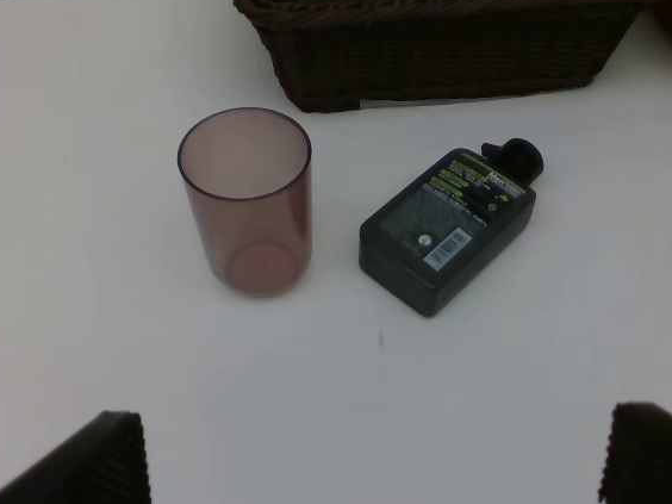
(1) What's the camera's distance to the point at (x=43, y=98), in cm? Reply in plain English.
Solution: The point at (x=43, y=98) lies at roughly 54.3cm from the camera.
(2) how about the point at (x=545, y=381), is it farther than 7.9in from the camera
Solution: yes
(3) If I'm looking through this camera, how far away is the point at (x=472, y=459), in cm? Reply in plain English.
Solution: The camera is separated from the point at (x=472, y=459) by 37.9cm.
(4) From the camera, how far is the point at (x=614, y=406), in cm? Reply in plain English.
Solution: The point at (x=614, y=406) lies at roughly 40.1cm from the camera.
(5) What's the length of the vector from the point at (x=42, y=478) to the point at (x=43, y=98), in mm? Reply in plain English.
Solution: The distance separating the point at (x=42, y=478) and the point at (x=43, y=98) is roughly 501mm.
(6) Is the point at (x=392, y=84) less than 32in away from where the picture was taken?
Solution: yes
